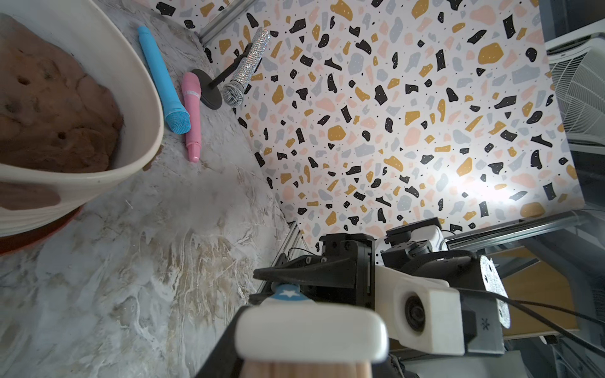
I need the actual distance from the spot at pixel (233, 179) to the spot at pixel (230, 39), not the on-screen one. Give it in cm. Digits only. 50.3
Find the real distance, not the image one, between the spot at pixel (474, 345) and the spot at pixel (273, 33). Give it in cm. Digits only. 87.9
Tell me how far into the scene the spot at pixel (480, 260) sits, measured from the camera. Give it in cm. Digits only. 18.8
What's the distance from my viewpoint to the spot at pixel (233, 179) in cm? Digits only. 62.5
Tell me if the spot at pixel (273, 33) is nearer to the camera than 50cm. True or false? False.
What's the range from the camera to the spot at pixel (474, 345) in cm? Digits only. 10.6
